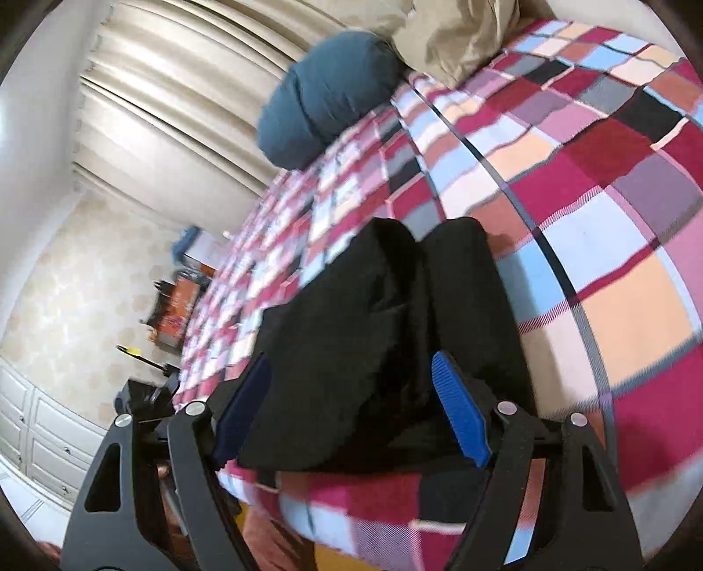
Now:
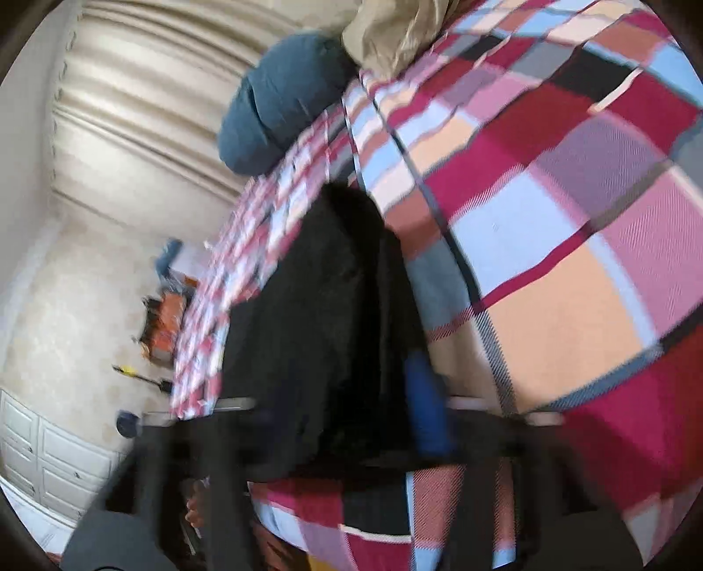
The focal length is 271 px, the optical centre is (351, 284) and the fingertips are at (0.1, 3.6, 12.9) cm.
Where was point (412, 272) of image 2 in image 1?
[503, 270]
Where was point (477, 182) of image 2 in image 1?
[563, 195]
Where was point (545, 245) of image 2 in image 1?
[625, 253]
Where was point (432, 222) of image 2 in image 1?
[522, 225]
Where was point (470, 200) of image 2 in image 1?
[559, 210]
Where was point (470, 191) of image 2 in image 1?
[558, 202]
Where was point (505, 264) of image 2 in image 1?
[593, 264]
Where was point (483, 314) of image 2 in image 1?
[578, 306]
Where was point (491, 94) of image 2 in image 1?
[565, 118]
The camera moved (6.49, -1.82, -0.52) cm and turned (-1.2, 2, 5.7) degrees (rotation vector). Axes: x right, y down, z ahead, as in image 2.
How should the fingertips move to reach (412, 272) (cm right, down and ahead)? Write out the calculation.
In image 1: (503, 270)
Lens distortion: too large to triangulate
Depth ≈ 18.7 cm
Right of the camera = (x - centre x) * depth / focal length = (412 - 351) * 18.7 / 271 = 4.2 cm
Down from the camera = (y - centre y) * depth / focal length = (272 - 284) * 18.7 / 271 = -0.8 cm
From the fingertips = (right, down, depth) - fingertips = (4.2, -0.8, 18.7) - (0.1, 3.6, 12.9) = (4.1, -4.4, 5.8) cm
Is that point where the fingertips would close? no
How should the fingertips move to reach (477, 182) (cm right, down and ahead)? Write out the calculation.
In image 1: (563, 195)
Lens distortion: too large to triangulate
Depth ≈ 16.6 cm
Right of the camera ≈ 8.8 cm
Down from the camera ≈ -7.1 cm
From the fingertips = (right, down, depth) - fingertips = (8.8, -7.1, 16.6) - (0.1, 3.6, 12.9) = (8.7, -10.7, 3.7) cm
Is that point where the fingertips would close? no
